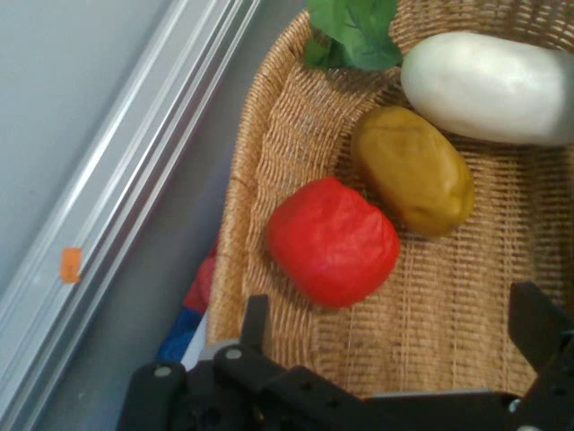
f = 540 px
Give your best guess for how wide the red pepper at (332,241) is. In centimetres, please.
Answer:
6.3 cm
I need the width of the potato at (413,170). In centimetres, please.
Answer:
5.0 cm
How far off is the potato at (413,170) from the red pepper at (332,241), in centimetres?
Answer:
6.2 cm
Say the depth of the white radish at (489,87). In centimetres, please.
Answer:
31.2 cm
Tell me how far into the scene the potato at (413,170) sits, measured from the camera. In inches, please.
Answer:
12.1 in
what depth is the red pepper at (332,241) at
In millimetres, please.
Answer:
295 mm
